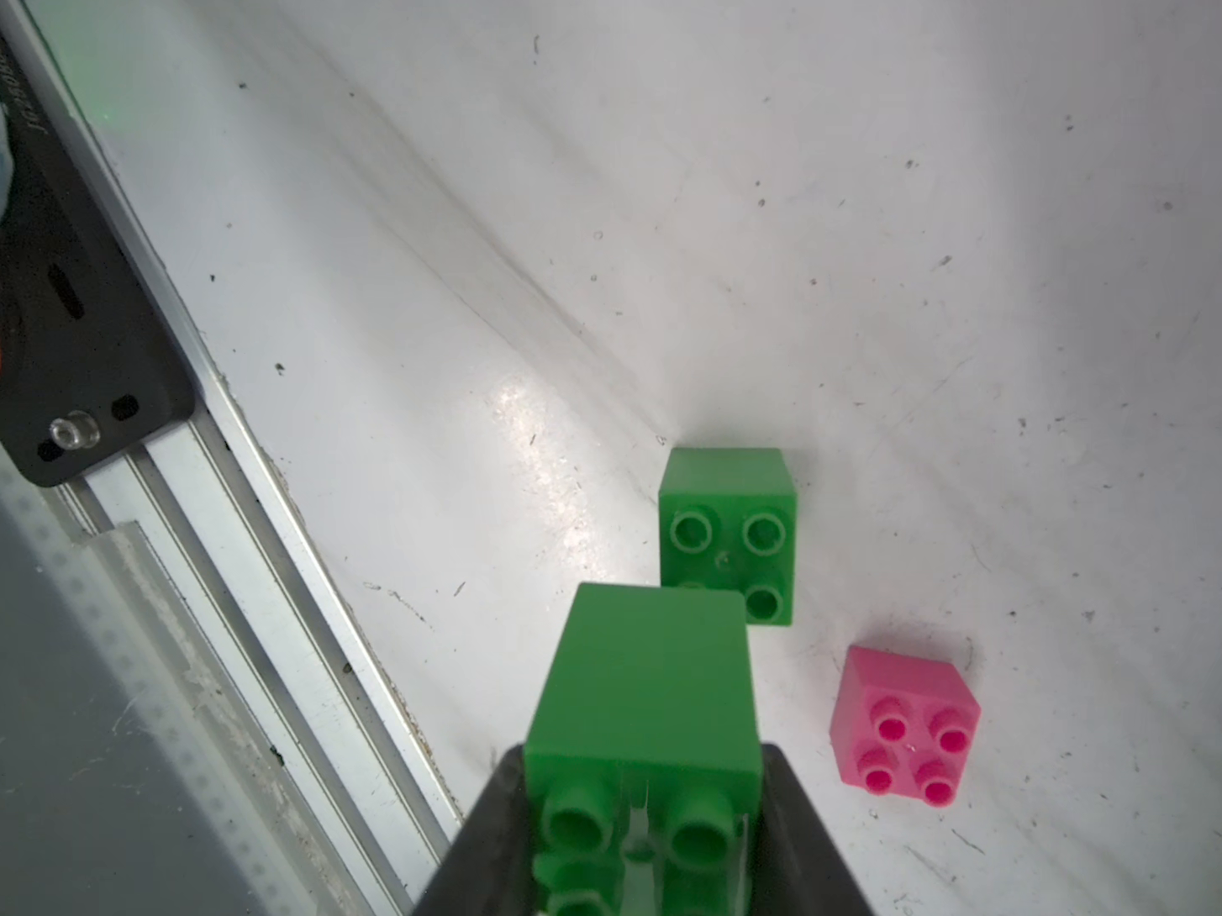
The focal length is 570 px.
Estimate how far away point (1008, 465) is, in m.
0.15
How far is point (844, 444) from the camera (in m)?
0.16
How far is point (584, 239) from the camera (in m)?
0.15
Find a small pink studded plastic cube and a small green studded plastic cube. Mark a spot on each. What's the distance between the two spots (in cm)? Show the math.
Small pink studded plastic cube: at (908, 707), depth ≈ 15.5 cm
Small green studded plastic cube: at (728, 497), depth ≈ 12.8 cm
Gap across the image ≈ 7.7 cm
Depth gap = 15.5 − 12.8 = 2.7 cm
Distance = √(gap across the image² + depth gap²) = √(7.7² + 2.7²) = 8.2 cm
